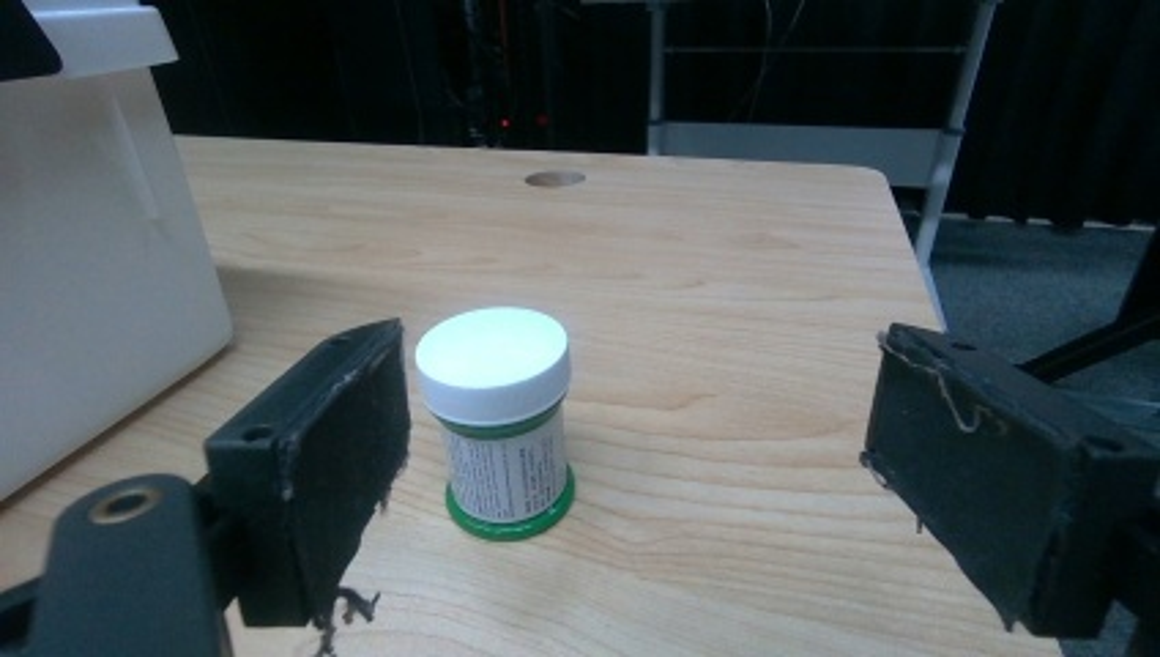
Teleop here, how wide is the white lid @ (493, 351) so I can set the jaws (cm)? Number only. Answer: 3.8
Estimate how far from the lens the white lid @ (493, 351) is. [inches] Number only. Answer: 6.1
